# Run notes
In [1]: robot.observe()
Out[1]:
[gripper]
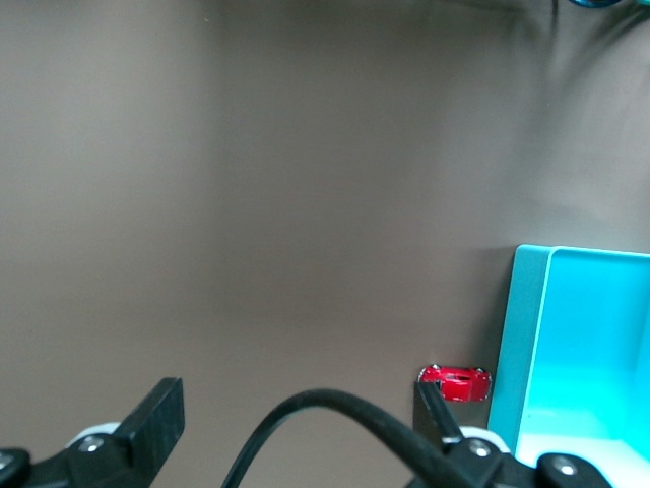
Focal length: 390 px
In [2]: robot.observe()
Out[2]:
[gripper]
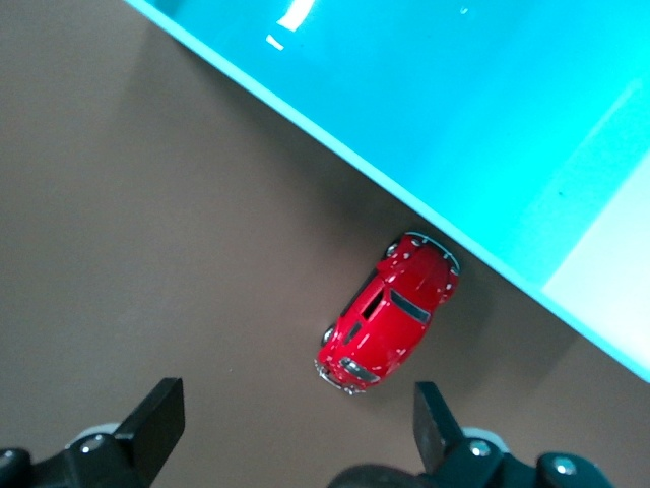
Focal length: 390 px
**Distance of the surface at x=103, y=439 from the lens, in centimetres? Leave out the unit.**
10.7

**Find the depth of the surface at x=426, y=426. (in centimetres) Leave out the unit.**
12.8

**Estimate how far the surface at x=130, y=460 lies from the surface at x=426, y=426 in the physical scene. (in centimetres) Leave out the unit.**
9.0

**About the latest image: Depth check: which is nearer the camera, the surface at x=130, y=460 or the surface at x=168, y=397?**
surface at x=130, y=460

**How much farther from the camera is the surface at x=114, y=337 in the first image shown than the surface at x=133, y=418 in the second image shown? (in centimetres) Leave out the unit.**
40.0

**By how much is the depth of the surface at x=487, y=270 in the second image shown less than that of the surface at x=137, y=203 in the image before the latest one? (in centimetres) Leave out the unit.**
29.6

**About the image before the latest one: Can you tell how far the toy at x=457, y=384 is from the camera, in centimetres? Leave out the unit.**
52.8

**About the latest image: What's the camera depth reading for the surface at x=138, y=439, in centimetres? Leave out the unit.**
11.5

